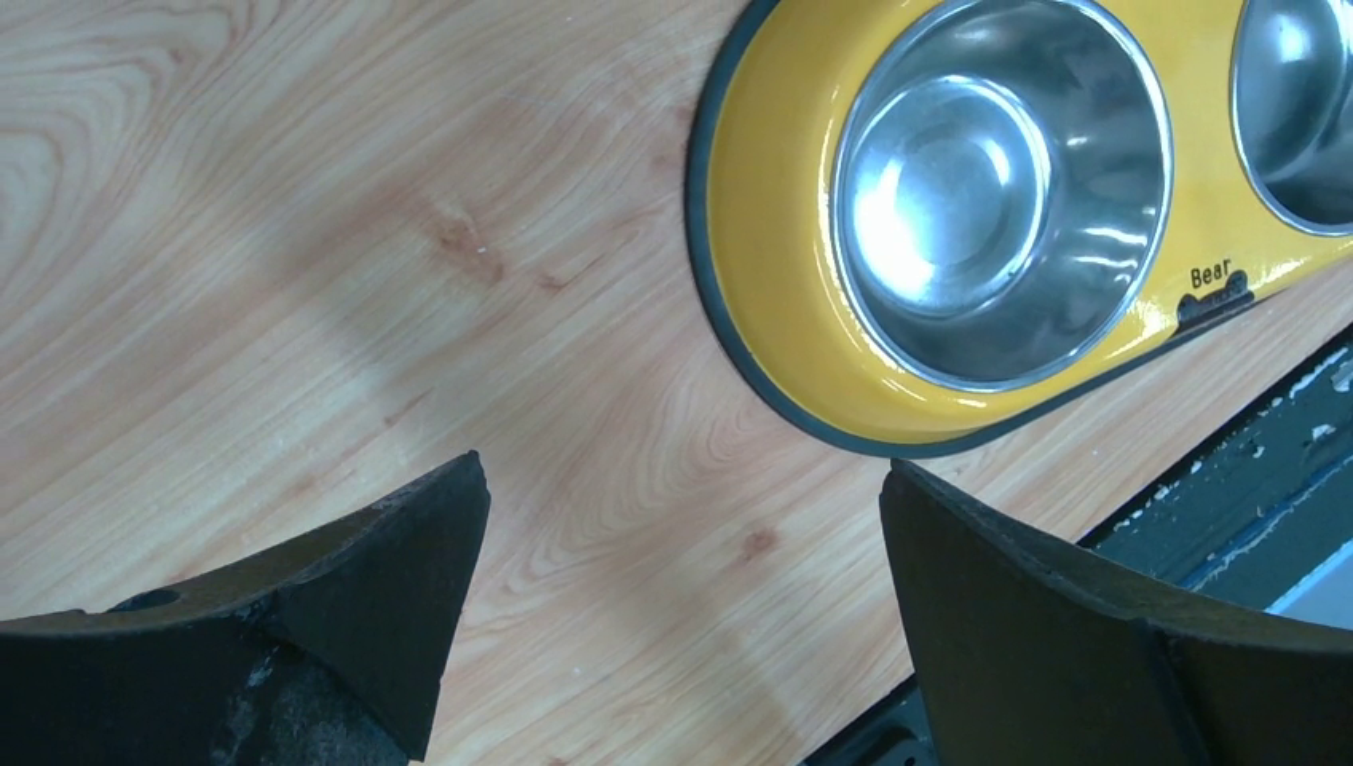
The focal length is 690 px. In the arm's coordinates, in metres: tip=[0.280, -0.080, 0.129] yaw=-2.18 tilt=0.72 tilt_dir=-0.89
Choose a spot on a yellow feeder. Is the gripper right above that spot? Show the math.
Yellow feeder: pixel (1012, 182)
Spot straight below the gripper: (609, 370)
Error right in the picture: about 0.163 m
Error up in the picture: about 0.074 m
Picture right, in the arm's axes = (cos(yaw), sin(yaw)) = (cos(-2.18), sin(-2.18)) = (-0.572, -0.820)
Picture up, in the arm's axes = (-sin(yaw), cos(yaw)) = (0.820, -0.572)
Move = error right * picture right + error up * picture up = 0.163 * (-0.572, -0.820) + 0.074 * (0.820, -0.572) = (-0.033, -0.176) m
Target = tip + move = (0.280, -0.080) + (-0.033, -0.176) = (0.247, -0.256) m
Length of the move = sqrt((-0.033)^2 + (-0.176)^2) = 0.179 m
Lined up (within 0.02 m)? 0.179 >= 0.02, so no
